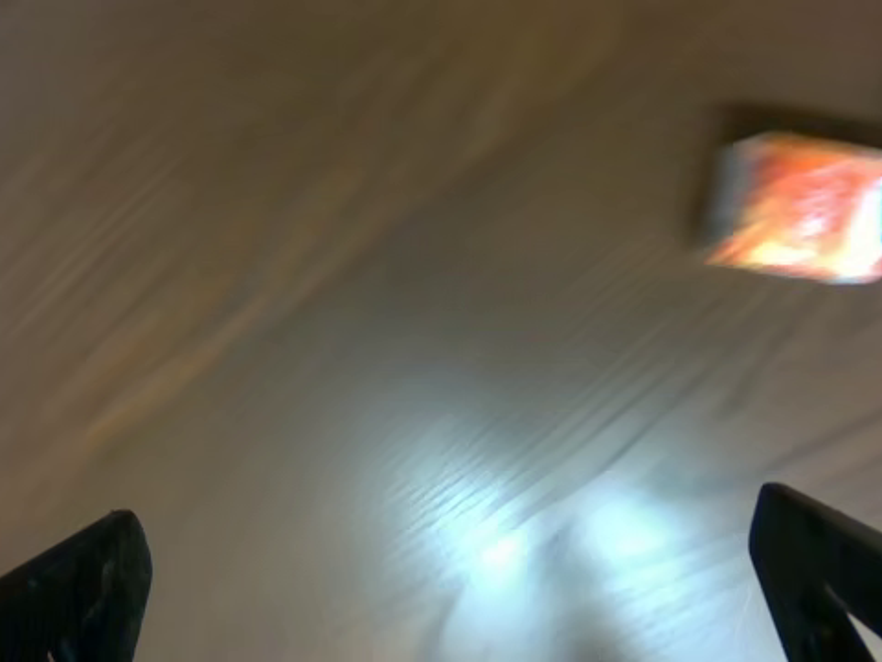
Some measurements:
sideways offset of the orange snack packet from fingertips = 16.3 cm right.
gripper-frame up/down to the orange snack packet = 1.3 cm up.
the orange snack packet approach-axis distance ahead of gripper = 18.5 cm.
